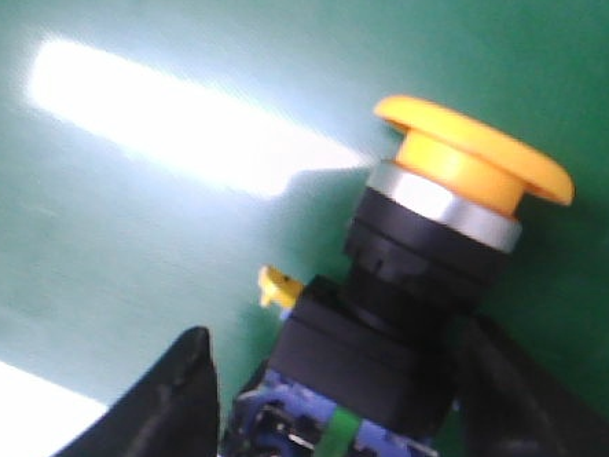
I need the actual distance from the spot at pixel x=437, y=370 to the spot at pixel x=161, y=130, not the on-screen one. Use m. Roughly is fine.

0.09 m

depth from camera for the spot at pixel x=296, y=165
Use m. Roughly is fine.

0.15 m

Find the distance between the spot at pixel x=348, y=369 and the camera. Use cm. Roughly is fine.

11 cm

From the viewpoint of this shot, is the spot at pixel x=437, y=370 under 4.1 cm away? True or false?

False

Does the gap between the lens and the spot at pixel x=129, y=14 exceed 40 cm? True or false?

False

